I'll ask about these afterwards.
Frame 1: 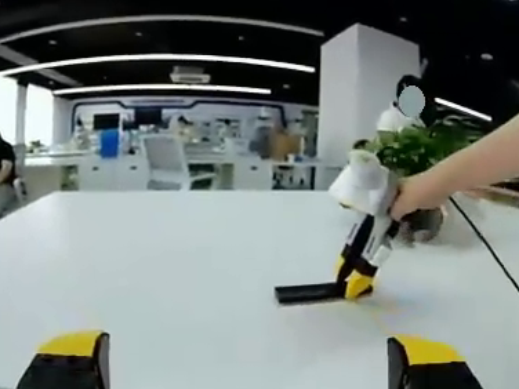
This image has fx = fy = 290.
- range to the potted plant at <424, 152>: 25.6 inches.
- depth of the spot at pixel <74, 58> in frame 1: 154.2 inches.
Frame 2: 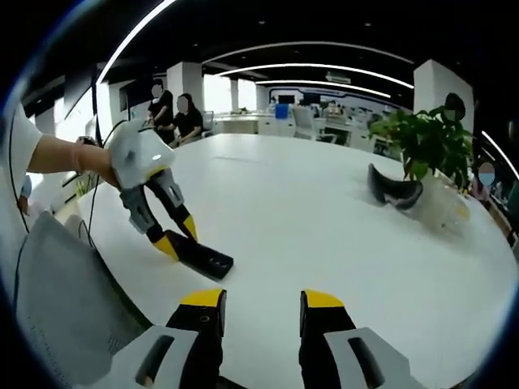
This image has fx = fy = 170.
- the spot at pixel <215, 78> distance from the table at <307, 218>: 222.9 inches.
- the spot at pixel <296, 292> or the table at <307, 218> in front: The spot at pixel <296, 292>.
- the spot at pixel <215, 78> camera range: 158.9 inches.
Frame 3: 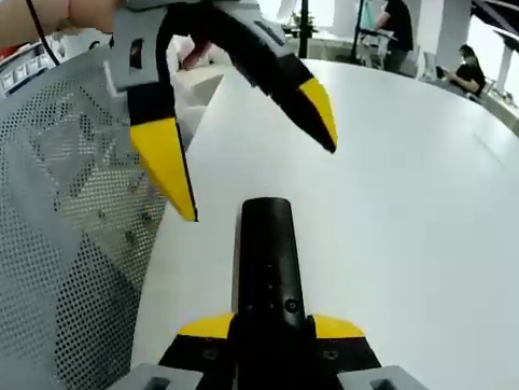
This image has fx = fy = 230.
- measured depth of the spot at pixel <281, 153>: 9.5 inches.
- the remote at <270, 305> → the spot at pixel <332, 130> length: 4.2 inches.
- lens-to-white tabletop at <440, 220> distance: 6.6 inches.
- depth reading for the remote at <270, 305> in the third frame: 4.3 inches.
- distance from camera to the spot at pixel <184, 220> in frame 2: 9.6 inches.
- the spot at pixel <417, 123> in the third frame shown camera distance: 12.8 inches.
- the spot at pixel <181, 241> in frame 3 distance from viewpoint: 6.4 inches.
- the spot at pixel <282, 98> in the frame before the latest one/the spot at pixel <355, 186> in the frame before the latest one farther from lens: The spot at pixel <282, 98> in the frame before the latest one.
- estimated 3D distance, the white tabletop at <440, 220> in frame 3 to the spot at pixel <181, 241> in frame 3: 9.2 inches.
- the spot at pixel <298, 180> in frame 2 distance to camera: 18.9 inches.
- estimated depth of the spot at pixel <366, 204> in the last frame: 7.3 inches.
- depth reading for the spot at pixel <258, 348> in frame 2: 5.4 inches.
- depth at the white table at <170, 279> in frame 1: 17.3 inches.
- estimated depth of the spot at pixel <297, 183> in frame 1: 142.4 inches.
